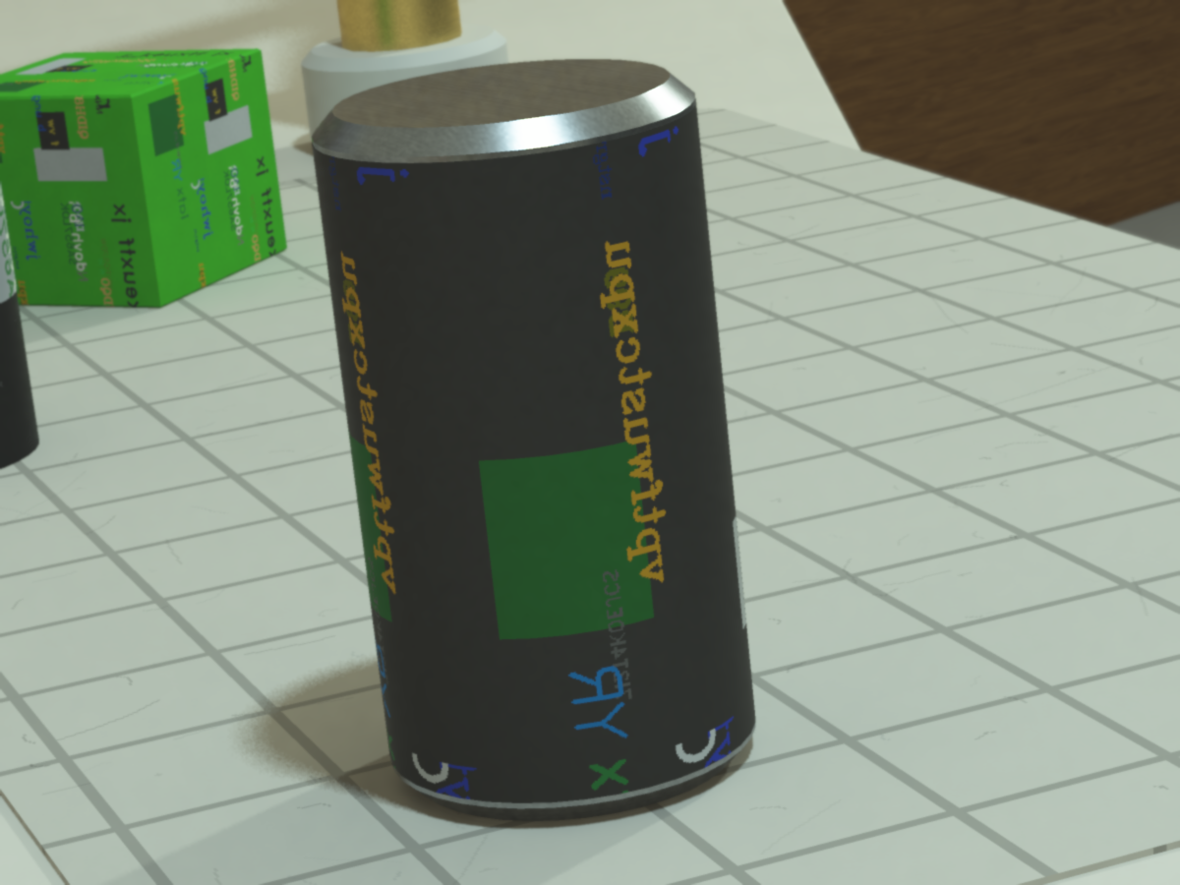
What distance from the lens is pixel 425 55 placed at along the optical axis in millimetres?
1187

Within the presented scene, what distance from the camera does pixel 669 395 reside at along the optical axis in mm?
579

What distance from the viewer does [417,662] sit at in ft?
1.946

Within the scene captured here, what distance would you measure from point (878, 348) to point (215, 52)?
0.271 m

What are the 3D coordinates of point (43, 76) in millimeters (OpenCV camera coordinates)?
(-164, -110, 1040)

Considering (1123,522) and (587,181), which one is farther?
(1123,522)

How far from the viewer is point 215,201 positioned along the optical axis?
3.379 ft

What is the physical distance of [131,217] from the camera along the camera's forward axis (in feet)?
3.286

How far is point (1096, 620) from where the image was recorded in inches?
26.14

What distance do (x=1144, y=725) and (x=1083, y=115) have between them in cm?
453.5

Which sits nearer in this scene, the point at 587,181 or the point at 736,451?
the point at 587,181

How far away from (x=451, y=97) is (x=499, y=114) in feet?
0.073

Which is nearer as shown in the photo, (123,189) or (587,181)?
(587,181)

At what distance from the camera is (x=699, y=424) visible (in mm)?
587

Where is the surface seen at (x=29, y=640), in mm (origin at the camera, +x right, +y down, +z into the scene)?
(-117, 41, 720)

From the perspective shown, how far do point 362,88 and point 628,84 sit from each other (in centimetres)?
61.4

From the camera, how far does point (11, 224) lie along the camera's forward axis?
1022 mm
